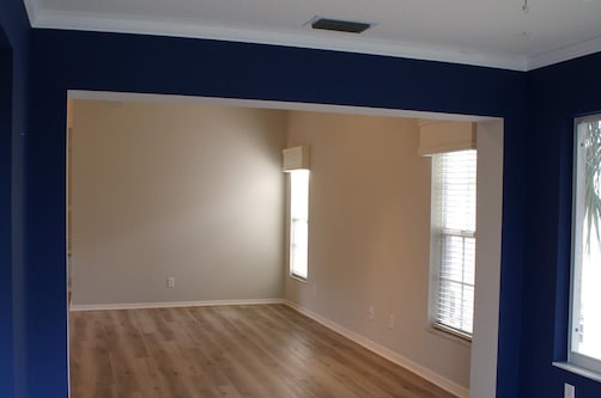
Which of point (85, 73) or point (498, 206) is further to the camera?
point (498, 206)

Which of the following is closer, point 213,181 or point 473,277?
point 473,277

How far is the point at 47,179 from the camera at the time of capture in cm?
291

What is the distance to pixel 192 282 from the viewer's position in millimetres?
7509

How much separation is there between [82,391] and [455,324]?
9.67ft

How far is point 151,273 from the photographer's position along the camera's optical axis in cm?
731

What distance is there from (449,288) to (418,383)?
32.0 inches

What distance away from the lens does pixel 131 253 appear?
23.7 feet

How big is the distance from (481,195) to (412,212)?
108 centimetres

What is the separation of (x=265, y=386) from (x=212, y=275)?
127 inches

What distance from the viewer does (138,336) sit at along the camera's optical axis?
5.88 meters

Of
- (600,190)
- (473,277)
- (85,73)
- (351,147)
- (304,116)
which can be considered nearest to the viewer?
(85,73)

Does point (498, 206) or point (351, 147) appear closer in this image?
point (498, 206)

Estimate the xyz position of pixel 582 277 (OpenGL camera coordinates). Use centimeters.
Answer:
(174, -49, -365)

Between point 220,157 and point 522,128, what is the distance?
4.51m

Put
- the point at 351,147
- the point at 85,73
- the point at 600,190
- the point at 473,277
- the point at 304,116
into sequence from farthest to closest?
the point at 304,116, the point at 351,147, the point at 473,277, the point at 600,190, the point at 85,73

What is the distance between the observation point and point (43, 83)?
9.51ft

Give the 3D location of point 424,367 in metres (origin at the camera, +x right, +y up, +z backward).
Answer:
(1.04, -1.42, -4.86)

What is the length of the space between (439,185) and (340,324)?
2.21m

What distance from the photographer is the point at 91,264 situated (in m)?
7.03

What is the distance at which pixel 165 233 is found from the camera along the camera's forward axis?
24.2 feet

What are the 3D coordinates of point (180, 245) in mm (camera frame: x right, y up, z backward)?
(-1582, -613, -7447)

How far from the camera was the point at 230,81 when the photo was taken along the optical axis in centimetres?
321
